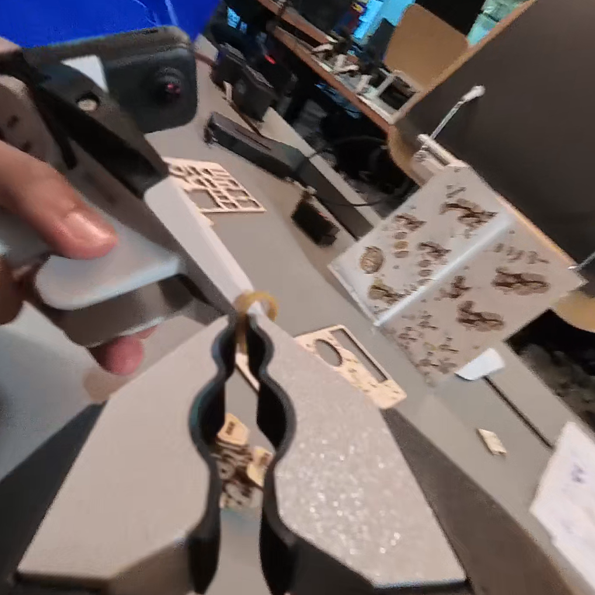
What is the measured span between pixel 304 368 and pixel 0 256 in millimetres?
124

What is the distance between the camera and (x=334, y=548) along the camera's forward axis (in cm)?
6.4

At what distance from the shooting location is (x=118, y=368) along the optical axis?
170mm

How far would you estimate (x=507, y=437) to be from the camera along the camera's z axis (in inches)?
19.84

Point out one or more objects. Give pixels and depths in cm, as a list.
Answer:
- instruction stand (455, 264): 50.2 cm

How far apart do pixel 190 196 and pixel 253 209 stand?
89 mm

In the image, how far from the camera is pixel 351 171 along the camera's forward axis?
2457 mm

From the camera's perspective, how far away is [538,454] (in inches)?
20.25

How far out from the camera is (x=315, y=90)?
247.0cm

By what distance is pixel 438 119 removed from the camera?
57.4 centimetres

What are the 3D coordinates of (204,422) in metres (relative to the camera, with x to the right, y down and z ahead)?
(-0.020, 0.026, 0.092)

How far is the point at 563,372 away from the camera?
3.481 metres

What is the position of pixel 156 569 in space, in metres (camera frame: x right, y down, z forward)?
(-0.020, 0.038, 0.060)
